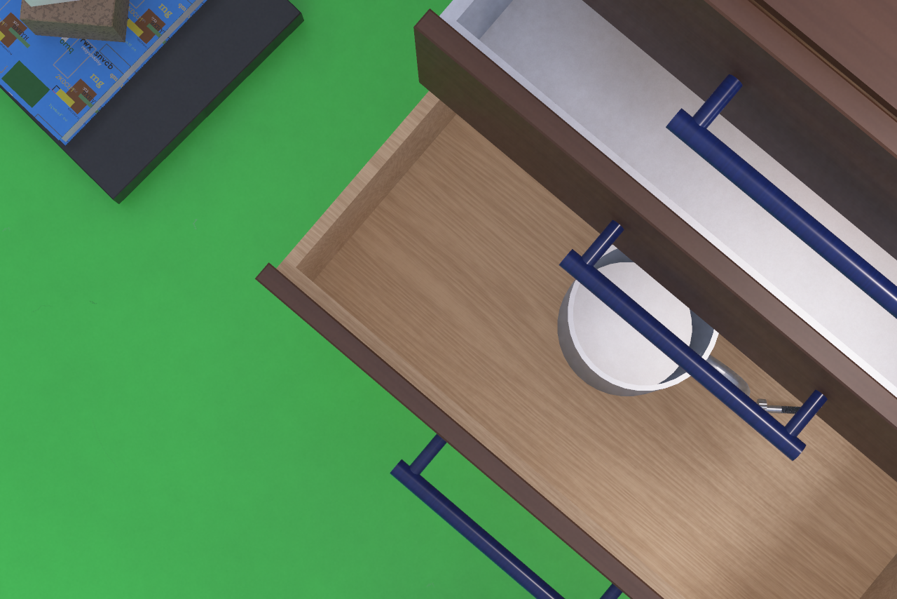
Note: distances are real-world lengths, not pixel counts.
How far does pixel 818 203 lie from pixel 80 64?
53.6 centimetres

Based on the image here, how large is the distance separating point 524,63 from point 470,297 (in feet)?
0.603

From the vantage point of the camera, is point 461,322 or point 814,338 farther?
point 461,322

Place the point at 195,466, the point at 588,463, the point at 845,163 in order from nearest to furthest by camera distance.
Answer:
the point at 845,163
the point at 588,463
the point at 195,466

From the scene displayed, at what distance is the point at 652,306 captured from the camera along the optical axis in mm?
1076

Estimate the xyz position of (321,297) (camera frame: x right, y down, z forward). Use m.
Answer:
(-0.072, -0.001, 0.980)

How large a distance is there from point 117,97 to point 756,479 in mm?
518

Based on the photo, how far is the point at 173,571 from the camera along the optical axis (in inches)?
47.83

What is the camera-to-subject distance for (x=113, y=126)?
121.8 cm

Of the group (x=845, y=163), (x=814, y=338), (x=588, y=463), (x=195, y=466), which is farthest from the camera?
(x=195, y=466)

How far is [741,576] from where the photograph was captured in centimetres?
106.6

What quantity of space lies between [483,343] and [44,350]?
0.344m

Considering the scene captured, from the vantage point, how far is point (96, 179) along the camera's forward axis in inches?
47.84

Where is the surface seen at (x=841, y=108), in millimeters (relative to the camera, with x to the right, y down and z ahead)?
(156, -76, 684)

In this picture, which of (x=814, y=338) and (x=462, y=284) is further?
(x=462, y=284)

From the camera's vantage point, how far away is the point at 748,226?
3.102 ft

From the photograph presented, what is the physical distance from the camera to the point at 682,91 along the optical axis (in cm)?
95.2

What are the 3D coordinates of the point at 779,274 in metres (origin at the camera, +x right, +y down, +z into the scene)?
(0.181, -0.014, 0.943)

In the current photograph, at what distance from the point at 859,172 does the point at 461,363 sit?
1.295 feet

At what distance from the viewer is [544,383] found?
3.532ft

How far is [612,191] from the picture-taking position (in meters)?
0.821

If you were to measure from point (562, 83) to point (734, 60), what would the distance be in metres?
0.234

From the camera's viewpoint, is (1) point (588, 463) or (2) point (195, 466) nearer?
(1) point (588, 463)
